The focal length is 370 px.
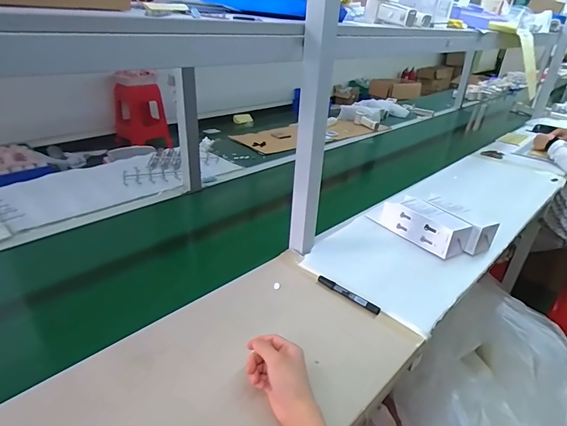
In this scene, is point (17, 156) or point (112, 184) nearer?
point (112, 184)

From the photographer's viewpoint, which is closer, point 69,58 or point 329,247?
point 69,58

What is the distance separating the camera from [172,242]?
869 millimetres

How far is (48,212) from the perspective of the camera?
89.6 cm

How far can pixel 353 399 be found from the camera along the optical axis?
513 mm

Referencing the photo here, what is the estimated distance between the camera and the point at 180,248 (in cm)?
85.6

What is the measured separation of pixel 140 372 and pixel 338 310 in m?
0.335

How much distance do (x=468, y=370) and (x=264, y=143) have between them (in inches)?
40.91

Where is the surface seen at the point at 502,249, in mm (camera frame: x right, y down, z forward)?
(518, 86, 864)

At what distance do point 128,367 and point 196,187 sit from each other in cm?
62.4

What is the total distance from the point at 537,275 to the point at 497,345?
948 mm

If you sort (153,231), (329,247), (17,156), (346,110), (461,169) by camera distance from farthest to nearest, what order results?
(17,156), (346,110), (461,169), (153,231), (329,247)

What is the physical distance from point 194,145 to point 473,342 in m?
0.984

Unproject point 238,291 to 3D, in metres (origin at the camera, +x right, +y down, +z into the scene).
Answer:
(-0.083, 0.146, 0.685)

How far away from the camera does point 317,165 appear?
73.2cm

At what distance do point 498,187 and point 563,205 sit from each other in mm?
485

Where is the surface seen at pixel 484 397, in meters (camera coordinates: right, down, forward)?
(0.494, 0.453, 0.899)

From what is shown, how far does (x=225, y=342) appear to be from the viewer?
56.9 cm

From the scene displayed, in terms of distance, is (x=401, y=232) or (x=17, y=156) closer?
(x=401, y=232)

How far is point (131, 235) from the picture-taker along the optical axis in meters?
0.994

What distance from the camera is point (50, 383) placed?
0.508 m

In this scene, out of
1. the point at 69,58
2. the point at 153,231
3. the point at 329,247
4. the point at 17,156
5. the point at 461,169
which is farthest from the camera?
the point at 17,156

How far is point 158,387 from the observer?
0.514m
